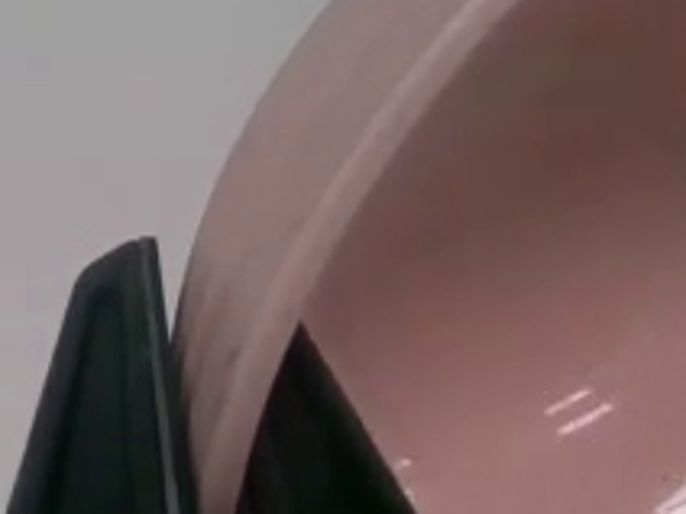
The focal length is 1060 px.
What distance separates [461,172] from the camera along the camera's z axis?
147mm

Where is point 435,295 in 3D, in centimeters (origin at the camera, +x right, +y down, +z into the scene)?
(1.2, 0.6, 15.5)

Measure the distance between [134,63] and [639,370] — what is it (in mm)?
577

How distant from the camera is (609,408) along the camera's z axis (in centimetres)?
17.3

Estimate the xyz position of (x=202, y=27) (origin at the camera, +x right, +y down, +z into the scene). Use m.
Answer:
(-0.099, -0.158, 0.740)

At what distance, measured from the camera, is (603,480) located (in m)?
0.173

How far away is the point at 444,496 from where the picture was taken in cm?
16.3

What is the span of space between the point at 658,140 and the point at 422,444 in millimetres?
53

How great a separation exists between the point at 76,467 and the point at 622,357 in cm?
10.9

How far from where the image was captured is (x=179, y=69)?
700 millimetres

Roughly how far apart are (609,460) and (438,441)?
2.9 cm

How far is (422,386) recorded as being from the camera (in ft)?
0.521

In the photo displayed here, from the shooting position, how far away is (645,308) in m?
0.172

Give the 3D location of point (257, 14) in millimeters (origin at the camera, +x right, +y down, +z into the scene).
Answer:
(-63, -169, 761)

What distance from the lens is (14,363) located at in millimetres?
469

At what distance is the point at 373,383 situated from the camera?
0.504 feet
